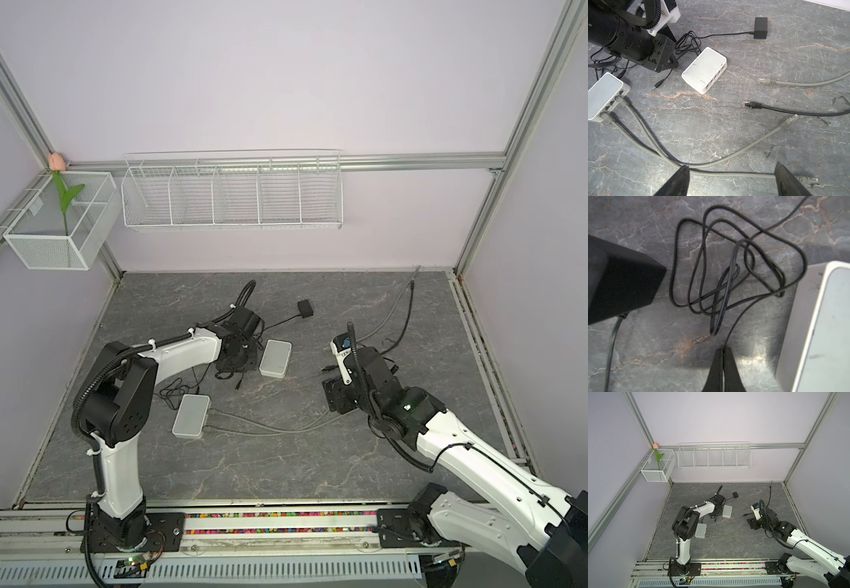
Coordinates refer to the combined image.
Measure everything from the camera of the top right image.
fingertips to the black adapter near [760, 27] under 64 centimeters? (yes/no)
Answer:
Yes
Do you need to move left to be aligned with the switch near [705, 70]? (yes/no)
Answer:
Yes
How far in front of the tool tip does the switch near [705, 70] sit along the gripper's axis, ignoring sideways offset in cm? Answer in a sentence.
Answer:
In the gripper's forward direction, the gap from the tips to the switch near [705, 70] measures 23.6 centimeters.
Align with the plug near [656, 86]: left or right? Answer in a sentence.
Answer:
With the gripper as reference, the plug near [656, 86] sits to the left.
